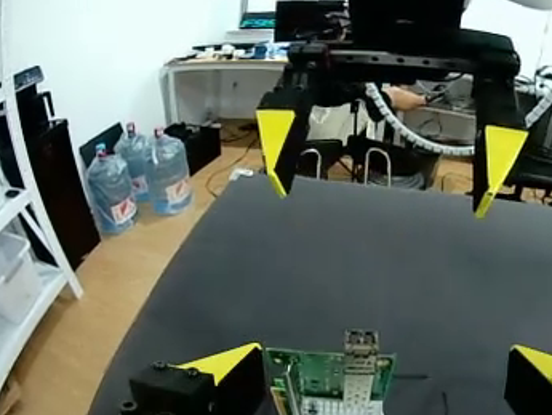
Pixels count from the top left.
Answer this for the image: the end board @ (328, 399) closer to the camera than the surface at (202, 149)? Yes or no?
yes
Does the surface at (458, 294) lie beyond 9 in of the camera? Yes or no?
yes
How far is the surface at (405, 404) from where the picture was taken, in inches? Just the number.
9.9
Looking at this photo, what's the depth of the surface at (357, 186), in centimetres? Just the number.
59.0
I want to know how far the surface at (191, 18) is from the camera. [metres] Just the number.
2.624
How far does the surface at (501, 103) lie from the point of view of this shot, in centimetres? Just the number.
15.0
